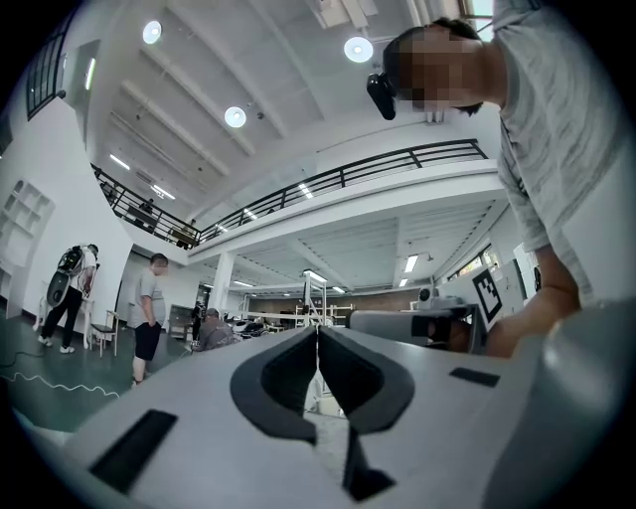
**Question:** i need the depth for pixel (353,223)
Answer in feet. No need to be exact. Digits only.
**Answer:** 6

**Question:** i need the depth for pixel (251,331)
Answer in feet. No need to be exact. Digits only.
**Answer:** 7

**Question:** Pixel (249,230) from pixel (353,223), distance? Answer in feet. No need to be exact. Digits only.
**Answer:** 6

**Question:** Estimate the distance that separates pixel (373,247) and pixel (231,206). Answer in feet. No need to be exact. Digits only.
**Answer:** 22

